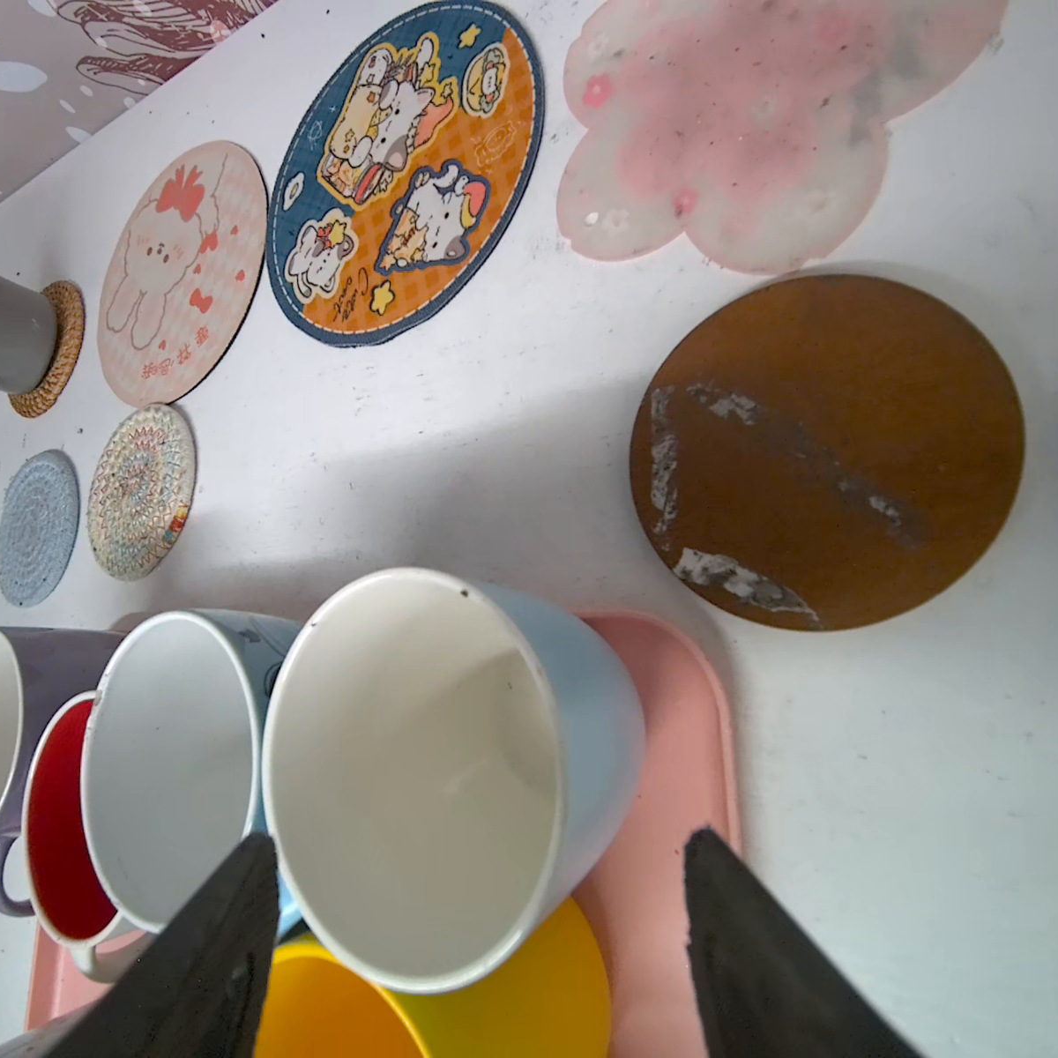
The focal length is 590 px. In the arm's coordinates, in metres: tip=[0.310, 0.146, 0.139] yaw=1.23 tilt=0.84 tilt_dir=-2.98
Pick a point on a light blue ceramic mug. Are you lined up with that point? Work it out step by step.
Light blue ceramic mug: pixel (593, 723)
Going straight down, the gripper lands at: (537, 833)
Gap right in the picture ≈ 0.007 m
Gap up in the picture ≈ 0.018 m
Picture right, in the arm's axes = (cos(yaw), sin(yaw)) = (cos(1.23), sin(1.23)) = (0.334, 0.942)
Picture up, in the arm's axes = (-sin(yaw), cos(yaw)) = (-0.942, 0.334)
Move = gap right · picture right + gap up · picture up = 0.007 · (0.334, 0.942) + 0.018 · (-0.942, 0.334) = (-0.015, 0.013) m
New position = tip + move = (0.310, 0.146) + (-0.015, 0.013) = (0.295, 0.159) m
Length of the move = √((-0.015)² + 0.013²) = 0.01985 m
Lined up (within 0.02 m)? 0.01985 < 0.02, so yes
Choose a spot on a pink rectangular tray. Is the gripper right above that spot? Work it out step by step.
Pink rectangular tray: pixel (683, 731)
Going straight down, the gripper lands at: (537, 833)
Gap right in the picture ≈ 0.009 m
Gap up in the picture ≈ 0.013 m
Picture right, in the arm's axes = (cos(yaw), sin(yaw)) = (cos(1.23), sin(1.23)) = (0.334, 0.942)
Picture up, in the arm's axes = (-sin(yaw), cos(yaw)) = (-0.942, 0.334)
Move = gap right · picture right + gap up · picture up = 0.009 · (0.334, 0.942) + 0.013 · (-0.942, 0.334) = (-0.009, 0.013) m
New position = tip + move = (0.310, 0.146) + (-0.009, 0.013) = (0.301, 0.159) m
Length of the move = √((-0.009)² + 0.013²) = 0.016 m
Lined up (within 0.02 m)? 0.016 < 0.02, so yes
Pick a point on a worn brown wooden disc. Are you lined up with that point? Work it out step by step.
Worn brown wooden disc: pixel (828, 450)
Going straight down, the gripper lands at: (537, 833)
Gap right in the picture ≈ 0.061 m
Gap up in the picture ≈ 0.094 m
Picture right, in the arm's axes = (cos(yaw), sin(yaw)) = (cos(1.23), sin(1.23)) = (0.334, 0.942)
Picture up, in the arm's axes = (-sin(yaw), cos(yaw)) = (-0.942, 0.334)
Move = gap right · picture right + gap up · picture up = 0.061 · (0.334, 0.942) + 0.094 · (-0.942, 0.334) = (-0.068, 0.089) m
New position = tip + move = (0.310, 0.146) + (-0.068, 0.089) = (0.242, 0.235) m
Length of the move = √((-0.068)² + 0.089²) = 0.112 m
Lined up (within 0.02 m)? 0.112 ≥ 0.02, so no
